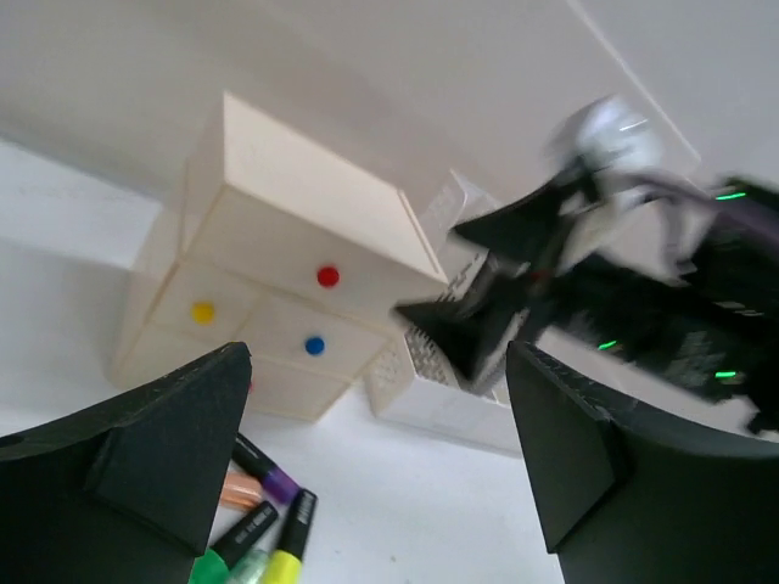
<question>The blue knob @ <314, 343> — left of the gripper or not?</question>
<answer>Yes.</answer>
<question>The green highlighter left of the gripper?</question>
<answer>Yes.</answer>
<question>Tell me how far the end effector's fingertips are from the red knob @ <329, 276>.</question>
<answer>26.5cm.</answer>
<question>Depth reading at the green highlighter?</question>
<answer>38.5cm.</answer>
<question>What distance along the pointing axis separates the jaws from the blue knob @ <314, 343>?</question>
<answer>17.6cm.</answer>
